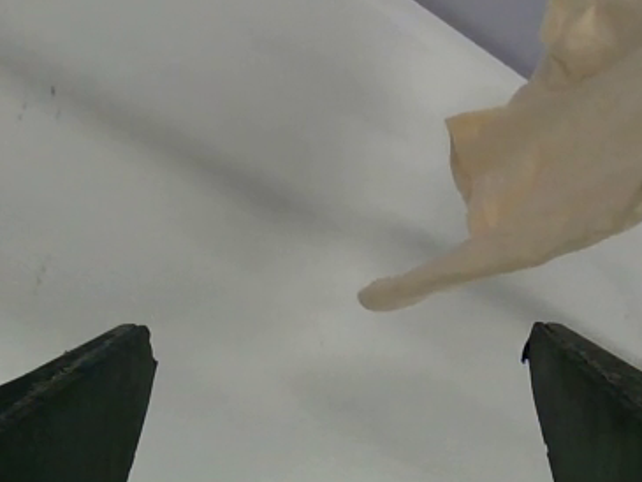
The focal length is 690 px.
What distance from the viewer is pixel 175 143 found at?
19.23 inches

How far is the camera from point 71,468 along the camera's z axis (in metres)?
0.113

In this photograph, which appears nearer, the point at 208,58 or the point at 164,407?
the point at 164,407

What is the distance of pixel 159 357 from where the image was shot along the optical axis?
0.425 metres

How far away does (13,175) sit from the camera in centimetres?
43.5

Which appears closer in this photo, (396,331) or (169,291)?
(169,291)

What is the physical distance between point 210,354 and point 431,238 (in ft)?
0.676

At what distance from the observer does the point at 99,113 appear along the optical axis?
47.5cm

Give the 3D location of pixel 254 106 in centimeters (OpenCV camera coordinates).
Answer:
(-5.0, -10.1, 52.9)

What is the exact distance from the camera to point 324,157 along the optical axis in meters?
0.537

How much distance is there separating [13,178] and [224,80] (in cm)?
17.1

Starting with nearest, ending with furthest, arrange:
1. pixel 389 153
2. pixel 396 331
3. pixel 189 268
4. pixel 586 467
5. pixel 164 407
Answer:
pixel 586 467 → pixel 164 407 → pixel 189 268 → pixel 396 331 → pixel 389 153

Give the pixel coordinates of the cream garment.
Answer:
(591, 131)

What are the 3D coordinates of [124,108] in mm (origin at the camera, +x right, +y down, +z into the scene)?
(-134, -91, 483)

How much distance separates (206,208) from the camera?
0.478 meters

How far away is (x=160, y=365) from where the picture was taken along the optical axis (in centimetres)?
42.4

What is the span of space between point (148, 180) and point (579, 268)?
37.6 cm

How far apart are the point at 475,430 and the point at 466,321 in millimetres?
84
